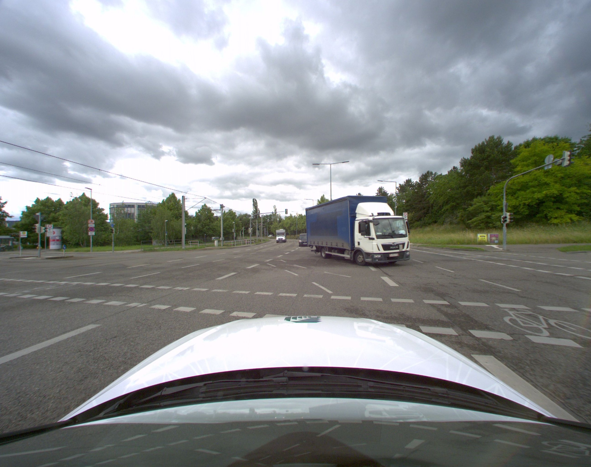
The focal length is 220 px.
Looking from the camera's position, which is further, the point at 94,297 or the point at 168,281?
the point at 168,281

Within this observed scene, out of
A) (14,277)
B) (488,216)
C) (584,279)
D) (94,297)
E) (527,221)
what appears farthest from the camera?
(488,216)

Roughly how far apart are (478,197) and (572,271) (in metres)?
31.8

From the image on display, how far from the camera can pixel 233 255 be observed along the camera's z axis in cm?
2078

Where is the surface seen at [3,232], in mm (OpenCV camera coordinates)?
(-55816, 56, 41677)

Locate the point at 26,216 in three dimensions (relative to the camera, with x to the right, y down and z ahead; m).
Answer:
(-58.20, -3.35, 47.08)

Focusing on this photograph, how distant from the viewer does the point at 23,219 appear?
177 feet

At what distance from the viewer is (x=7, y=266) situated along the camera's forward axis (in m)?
15.5

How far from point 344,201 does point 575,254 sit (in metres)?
15.8

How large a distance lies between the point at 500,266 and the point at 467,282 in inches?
184

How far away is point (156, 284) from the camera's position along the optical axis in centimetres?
761

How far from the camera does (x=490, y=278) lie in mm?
7382

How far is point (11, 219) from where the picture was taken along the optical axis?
43498 millimetres

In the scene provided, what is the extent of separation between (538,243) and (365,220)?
73.7ft

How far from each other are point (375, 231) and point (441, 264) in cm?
351

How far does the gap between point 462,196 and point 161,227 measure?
5581 cm

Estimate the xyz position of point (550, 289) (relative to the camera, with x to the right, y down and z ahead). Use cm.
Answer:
(657, 147, 579)

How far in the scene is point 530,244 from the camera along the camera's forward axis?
20.8m

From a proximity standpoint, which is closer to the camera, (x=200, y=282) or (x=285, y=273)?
(x=200, y=282)

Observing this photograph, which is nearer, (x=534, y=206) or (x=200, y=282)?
(x=200, y=282)

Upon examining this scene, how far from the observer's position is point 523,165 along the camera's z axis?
101 feet

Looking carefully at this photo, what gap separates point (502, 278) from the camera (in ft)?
24.3

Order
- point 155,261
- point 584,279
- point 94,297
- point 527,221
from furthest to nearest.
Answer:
point 527,221, point 155,261, point 584,279, point 94,297
